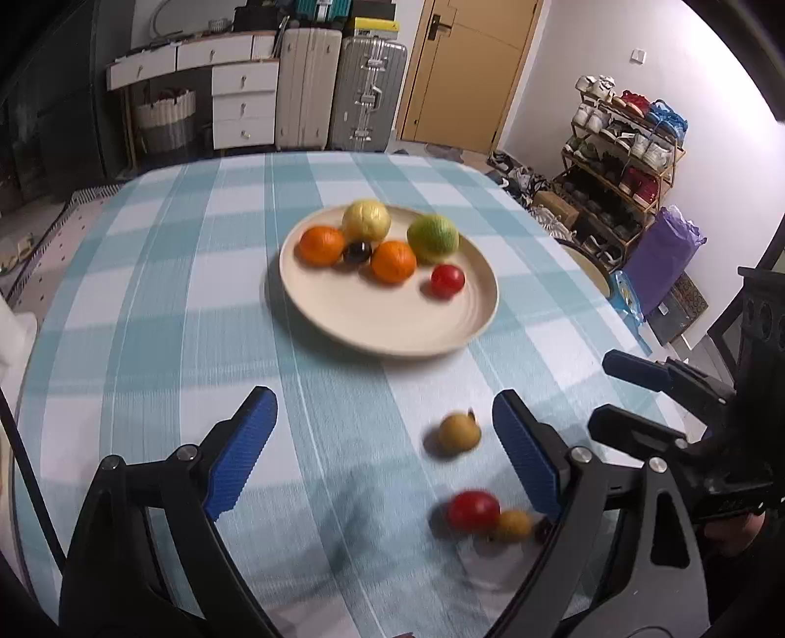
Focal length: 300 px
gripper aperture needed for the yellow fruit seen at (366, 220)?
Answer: Around 2.0 inches.
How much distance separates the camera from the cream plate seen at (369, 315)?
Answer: Around 10.4 inches.
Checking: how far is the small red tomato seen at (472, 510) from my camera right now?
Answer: Around 5.7 inches.
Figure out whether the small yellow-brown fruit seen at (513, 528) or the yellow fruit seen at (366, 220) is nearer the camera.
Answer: The small yellow-brown fruit.
